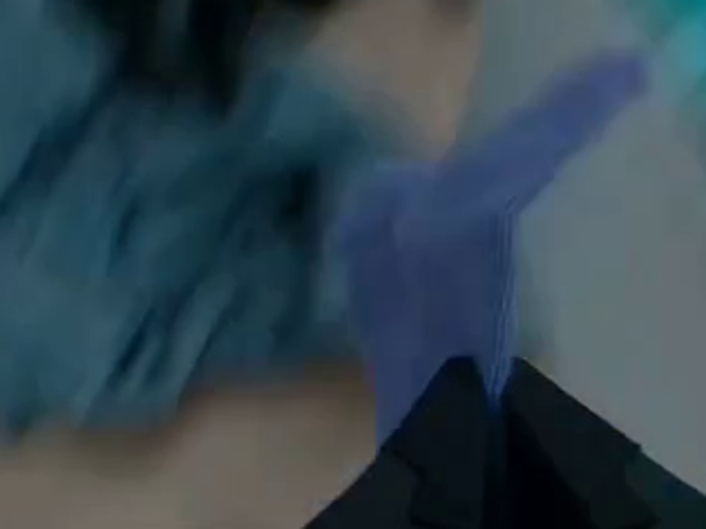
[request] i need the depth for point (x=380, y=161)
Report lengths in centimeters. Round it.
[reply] roughly 41 centimeters
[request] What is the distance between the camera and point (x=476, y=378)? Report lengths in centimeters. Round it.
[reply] roughly 9 centimeters
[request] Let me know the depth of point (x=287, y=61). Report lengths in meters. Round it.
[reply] roughly 0.39 meters
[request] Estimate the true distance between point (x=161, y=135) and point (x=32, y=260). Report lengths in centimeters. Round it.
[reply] roughly 8 centimeters
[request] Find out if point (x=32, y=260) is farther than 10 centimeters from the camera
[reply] yes
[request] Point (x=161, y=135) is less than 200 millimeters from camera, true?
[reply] no
